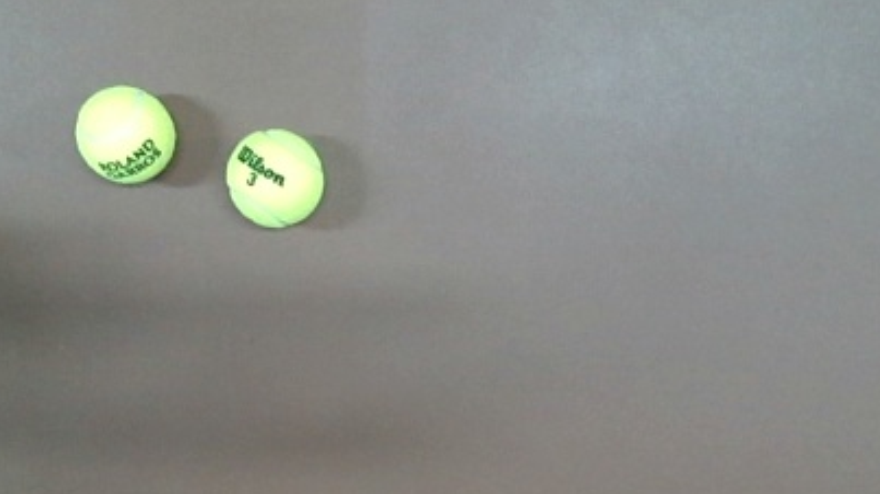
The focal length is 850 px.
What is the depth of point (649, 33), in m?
0.595
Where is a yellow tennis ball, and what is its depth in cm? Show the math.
Position in the image: (127, 132)
Edges: (75, 134), (175, 134)
Span in the image = 175 − 75 = 100 px
Real span ≈ 6.9 cm
Distance from the camera = focal length × real span ÷ span in the image = 850 × 6.9 ÷ 100 = 58.6 cm
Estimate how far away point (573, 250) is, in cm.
63.6
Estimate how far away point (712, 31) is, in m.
0.591
